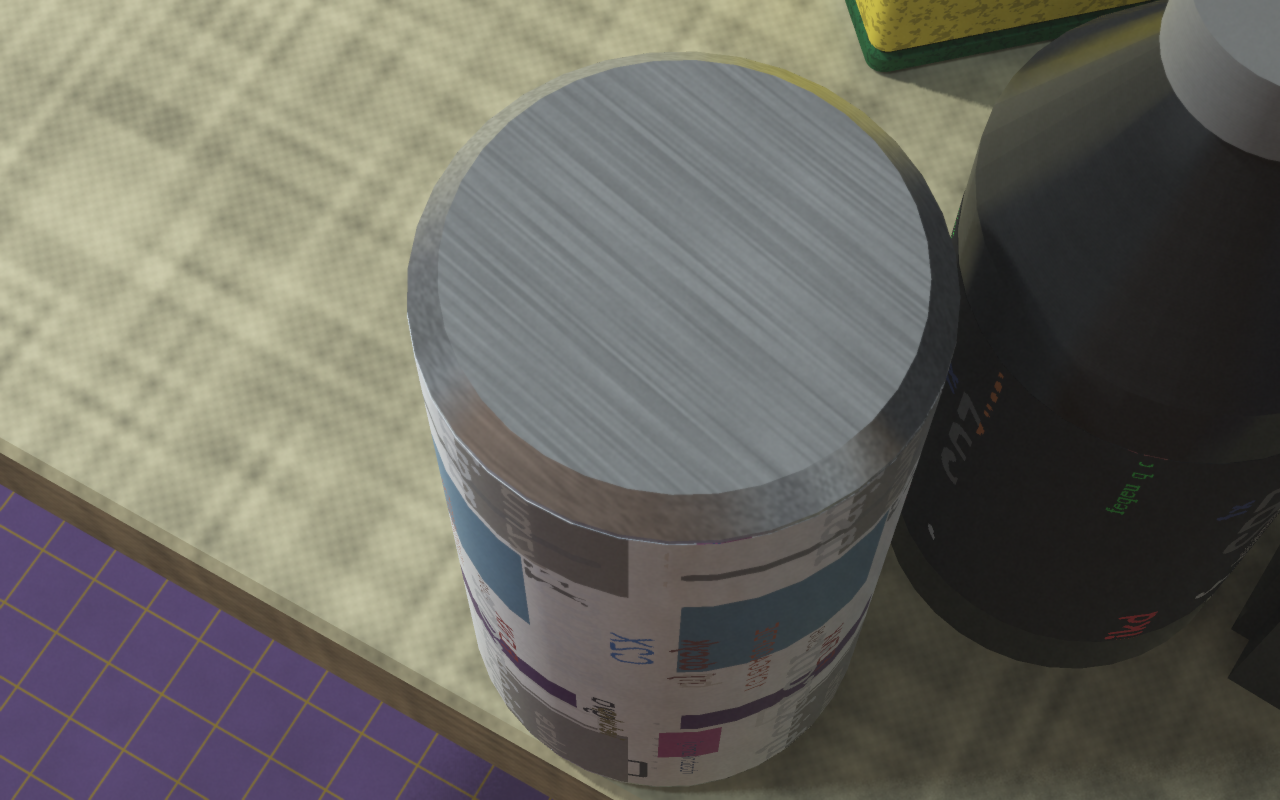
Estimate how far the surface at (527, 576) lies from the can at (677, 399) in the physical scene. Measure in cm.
3.9 centimetres

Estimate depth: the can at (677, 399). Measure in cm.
It's about 22.7 centimetres away.

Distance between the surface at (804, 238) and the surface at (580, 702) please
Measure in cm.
About 9.0 centimetres, straight-line.

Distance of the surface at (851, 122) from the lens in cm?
Close to 24.3 centimetres.

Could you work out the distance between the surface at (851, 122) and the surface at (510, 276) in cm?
That's roughly 4.6 centimetres.

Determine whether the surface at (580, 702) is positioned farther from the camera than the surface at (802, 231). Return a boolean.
True

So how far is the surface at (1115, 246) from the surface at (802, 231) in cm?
Looks like 3.8 centimetres.

